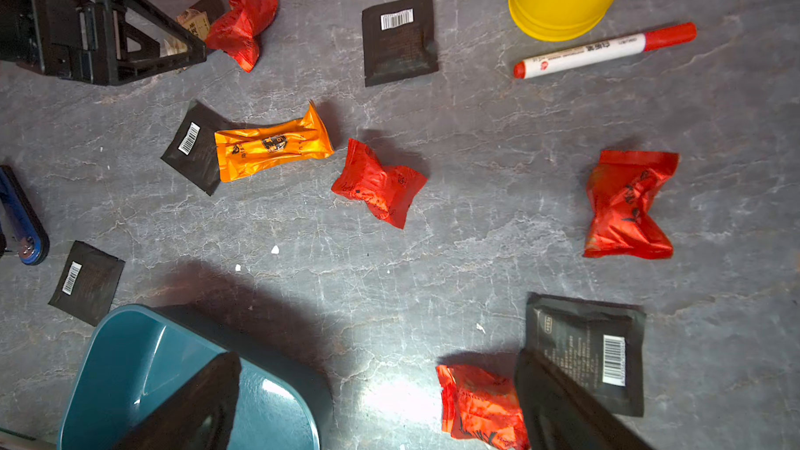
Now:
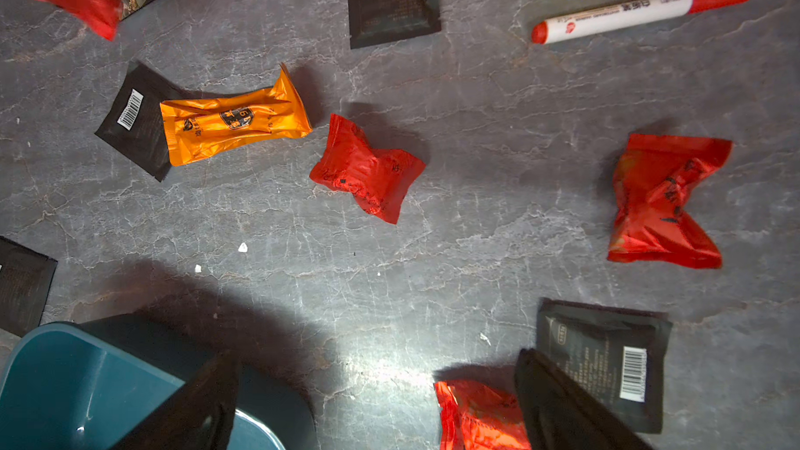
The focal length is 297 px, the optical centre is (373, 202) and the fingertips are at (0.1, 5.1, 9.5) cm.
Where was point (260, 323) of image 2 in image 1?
[288, 314]
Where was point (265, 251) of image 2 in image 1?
[293, 252]
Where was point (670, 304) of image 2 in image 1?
[645, 297]
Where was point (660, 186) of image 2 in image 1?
[621, 192]
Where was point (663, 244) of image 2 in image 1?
[626, 240]
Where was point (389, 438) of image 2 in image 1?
[398, 418]
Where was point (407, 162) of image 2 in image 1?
[411, 176]
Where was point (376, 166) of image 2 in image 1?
[385, 179]
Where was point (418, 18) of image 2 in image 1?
[419, 61]
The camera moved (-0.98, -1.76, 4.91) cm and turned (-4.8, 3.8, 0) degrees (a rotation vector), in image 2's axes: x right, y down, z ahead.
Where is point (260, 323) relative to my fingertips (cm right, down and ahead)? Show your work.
Same point in image 1: (288, 314)
Lens distortion: small
Without the rotation = (288, 314) rotated by (4.8, -3.8, 0) degrees = (269, 288)
Disparity in y = 288 - 323 = -35 px
Pixels from centre = 288 - 202 = 86 px
Depth = (focal length · move down - pixels from centre · move ahead) / disparity = (297 · (-1.76) - 86 · 4.91) / (-35) = (-522.72 - 422.26) / (-35) = -944.98 / (-35) = 27.0 cm
Right of the camera ≈ -10.3 cm
Down from the camera ≈ 10.3 cm
From the fingertips = (right, down, depth) - fingertips = (-10.3, 10.3, 27.0) - (0.1, 5.1, 9.5) = (-10.4, 5.2, 17.5) cm
Is that point where the fingertips would close? no
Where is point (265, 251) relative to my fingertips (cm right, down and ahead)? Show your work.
Same point in image 1: (293, 252)
Lens distortion: small
Without the rotation = (293, 252) rotated by (4.8, -3.8, 0) degrees = (272, 227)
Disparity in y = 227 - 251 = -24 px
Pixels from centre = 227 - 202 = 25 px
Depth = (focal length · move down - pixels from centre · move ahead) / disparity = (297 · (-1.76) - 25 · 4.91) / (-24) = (-522.72 - 122.75) / (-24) = -645.47 / (-24) = 26.9 cm
Right of the camera ≈ -9.8 cm
Down from the camera ≈ 4.1 cm
From the fingertips = (right, down, depth) - fingertips = (-9.8, 4.1, 26.9) - (0.1, 5.1, 9.5) = (-9.9, -1.0, 17.4) cm
Is that point where the fingertips would close? no
